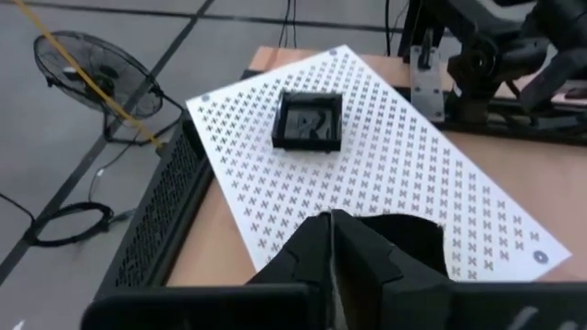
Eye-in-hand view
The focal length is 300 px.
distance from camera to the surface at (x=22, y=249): 1.311 meters.
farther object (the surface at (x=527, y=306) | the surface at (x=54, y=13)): The surface at (x=54, y=13).
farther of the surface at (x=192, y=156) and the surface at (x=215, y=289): The surface at (x=192, y=156).
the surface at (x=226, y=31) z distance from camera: 2.194 meters.
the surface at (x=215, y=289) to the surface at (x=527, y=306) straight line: 0.037 meters.
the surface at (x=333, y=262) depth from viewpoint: 0.097 meters.
